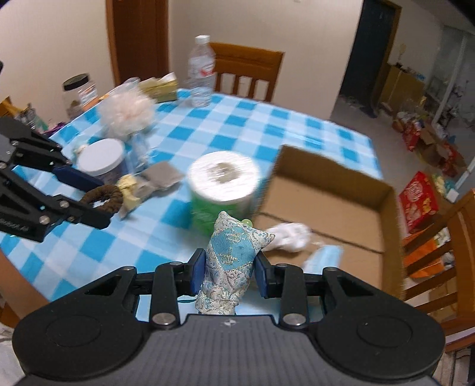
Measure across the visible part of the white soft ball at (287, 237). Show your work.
Physical size ≈ 4.4 cm
Opposite edges: (287, 251), (289, 222)
Apparent size = sqrt((289 - 287)^2 + (251 - 222)^2) = 29 px
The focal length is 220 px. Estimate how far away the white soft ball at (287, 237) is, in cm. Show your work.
Depth = focal length * physical size / apparent size = 220 * 4.4 / 29 = 33.4 cm
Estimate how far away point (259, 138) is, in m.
0.538
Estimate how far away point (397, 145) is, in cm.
217.9
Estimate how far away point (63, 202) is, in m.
0.120
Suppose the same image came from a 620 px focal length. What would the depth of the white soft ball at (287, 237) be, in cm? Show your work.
Depth = focal length * physical size / apparent size = 620 * 4.4 / 29 = 94.1 cm
